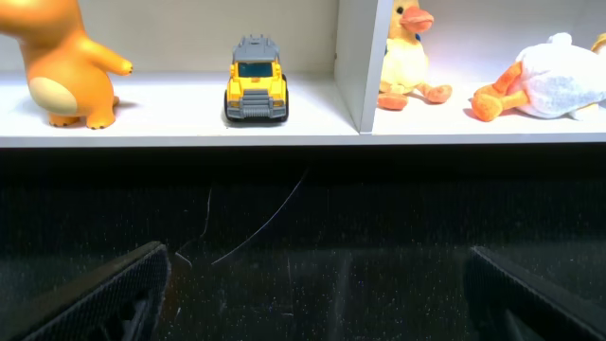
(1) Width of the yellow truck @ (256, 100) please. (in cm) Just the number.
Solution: 5.1
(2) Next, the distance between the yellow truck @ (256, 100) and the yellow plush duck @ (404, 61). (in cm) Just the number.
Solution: 17.5
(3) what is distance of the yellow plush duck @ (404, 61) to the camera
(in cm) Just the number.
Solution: 33.6
